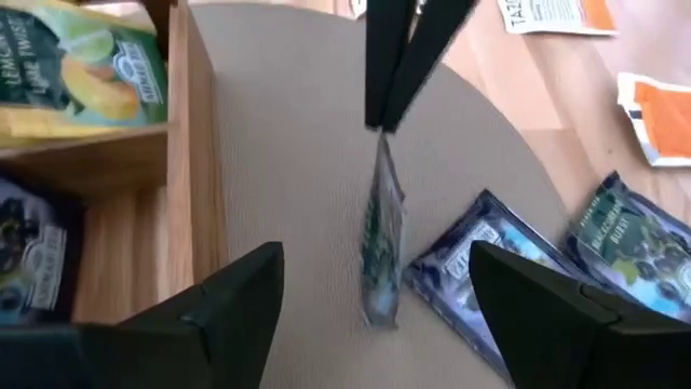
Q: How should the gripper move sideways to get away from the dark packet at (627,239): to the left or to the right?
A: left
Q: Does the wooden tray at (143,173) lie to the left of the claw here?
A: yes
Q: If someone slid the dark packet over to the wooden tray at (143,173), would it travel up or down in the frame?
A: up
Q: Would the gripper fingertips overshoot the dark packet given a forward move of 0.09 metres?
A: yes
